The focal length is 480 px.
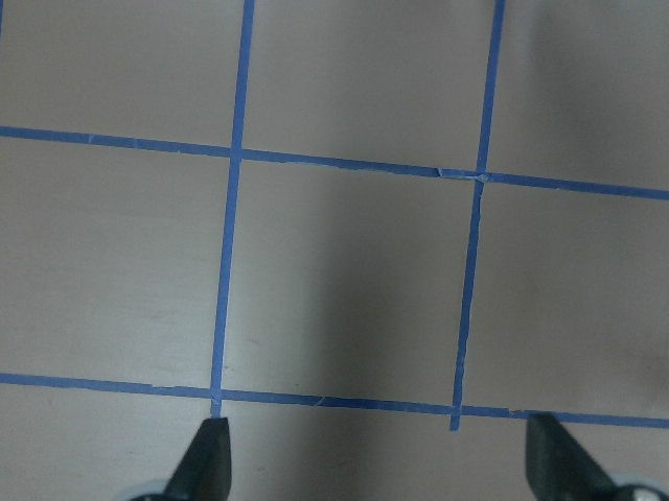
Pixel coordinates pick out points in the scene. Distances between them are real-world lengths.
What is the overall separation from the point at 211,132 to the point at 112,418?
300 mm

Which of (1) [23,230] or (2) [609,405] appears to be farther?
(2) [609,405]

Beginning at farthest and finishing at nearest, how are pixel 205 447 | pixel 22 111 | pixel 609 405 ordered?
pixel 609 405, pixel 22 111, pixel 205 447

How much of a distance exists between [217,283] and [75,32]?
0.914 ft

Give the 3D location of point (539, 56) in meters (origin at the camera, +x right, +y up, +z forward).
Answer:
(0.205, 0.199, 0.491)

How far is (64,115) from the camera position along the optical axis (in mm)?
469

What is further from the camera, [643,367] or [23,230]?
[643,367]

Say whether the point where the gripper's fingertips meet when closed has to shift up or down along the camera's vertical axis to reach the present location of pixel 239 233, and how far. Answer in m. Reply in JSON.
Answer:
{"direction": "up", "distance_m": 0.077}

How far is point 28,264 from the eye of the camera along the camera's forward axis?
0.472m

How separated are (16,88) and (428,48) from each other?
404 millimetres

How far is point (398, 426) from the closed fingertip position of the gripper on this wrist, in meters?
0.358

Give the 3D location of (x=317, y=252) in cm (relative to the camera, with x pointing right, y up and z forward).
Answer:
(-2.0, 0.0, 48.6)

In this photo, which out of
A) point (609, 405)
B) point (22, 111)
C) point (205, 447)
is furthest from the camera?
point (609, 405)

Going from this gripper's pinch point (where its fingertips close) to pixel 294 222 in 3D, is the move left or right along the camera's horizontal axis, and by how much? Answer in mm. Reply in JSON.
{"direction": "left", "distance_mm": 55}

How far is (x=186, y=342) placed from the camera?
18.95 inches

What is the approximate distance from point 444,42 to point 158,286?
0.375 metres

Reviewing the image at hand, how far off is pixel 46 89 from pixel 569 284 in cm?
55.5

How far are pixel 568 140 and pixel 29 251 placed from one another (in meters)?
0.548

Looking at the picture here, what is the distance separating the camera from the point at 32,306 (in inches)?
18.62

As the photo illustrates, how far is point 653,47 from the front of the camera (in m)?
0.496

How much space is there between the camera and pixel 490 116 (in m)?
0.491

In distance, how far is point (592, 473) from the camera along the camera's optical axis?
11.1cm

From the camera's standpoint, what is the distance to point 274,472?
48.9 cm

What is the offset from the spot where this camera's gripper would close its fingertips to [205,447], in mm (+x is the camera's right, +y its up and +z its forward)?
(-47, 7, -34)

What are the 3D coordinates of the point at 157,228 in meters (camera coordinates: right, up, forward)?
(-0.177, 0.024, 0.477)

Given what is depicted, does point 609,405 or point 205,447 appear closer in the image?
point 205,447

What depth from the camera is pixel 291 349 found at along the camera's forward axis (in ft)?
1.597
